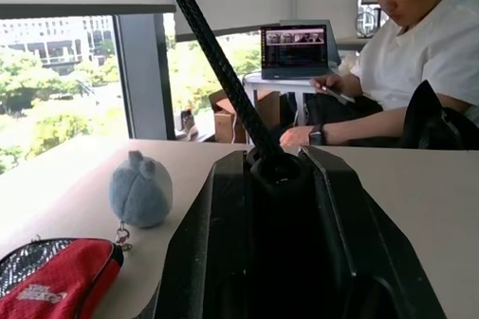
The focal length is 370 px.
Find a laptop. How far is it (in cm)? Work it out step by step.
Location: (293, 49)
Endpoints: (262, 52), (327, 50)
Size in the image = sqrt((327 - 262)^2 + (52 - 50)^2) = 65 px
Actual size: about 21.6 cm
Depth = focal length * actual size / size in the image = 370 * 21.6 / 65 = 123.0 cm
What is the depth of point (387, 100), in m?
0.97
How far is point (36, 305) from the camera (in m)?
0.27
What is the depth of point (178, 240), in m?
0.07
